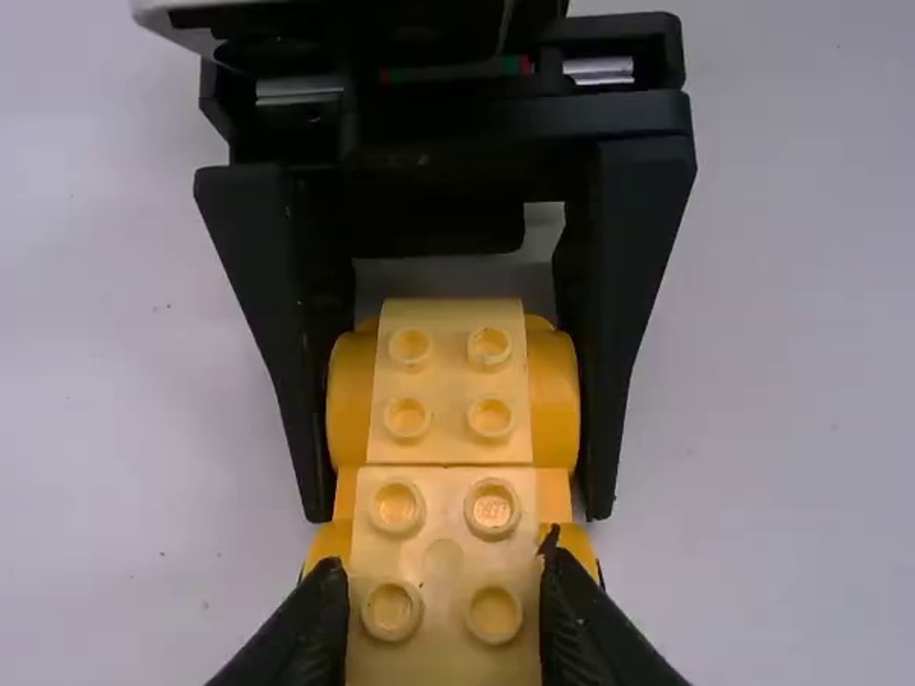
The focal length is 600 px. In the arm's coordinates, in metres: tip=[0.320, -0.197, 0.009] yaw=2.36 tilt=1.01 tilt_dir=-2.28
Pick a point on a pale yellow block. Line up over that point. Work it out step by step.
Pale yellow block: pixel (445, 668)
Spot straight below the gripper: (447, 589)
Offset right in the image ≈ -0.001 m
Offset up in the image ≈ -0.012 m
Image right, in the arm's axes = (cos(yaw), sin(yaw)) = (cos(2.36), sin(2.36)) = (-0.710, 0.704)
Image up, in the arm's axes = (-sin(yaw), cos(yaw)) = (-0.704, -0.710)
Move = offset right × image right + offset up × image up = -0.001 × (-0.710, 0.704) + (-0.012) × (-0.704, -0.710) = (0.009, 0.008) m
New position = tip + move = (0.320, -0.197) + (0.009, 0.008) = (0.329, -0.189) m
Distance to move = √(0.009² + 0.008²) = 0.012 m
Lined up to begin with (within 0.02 m)? 0.012 < 0.02, so yes
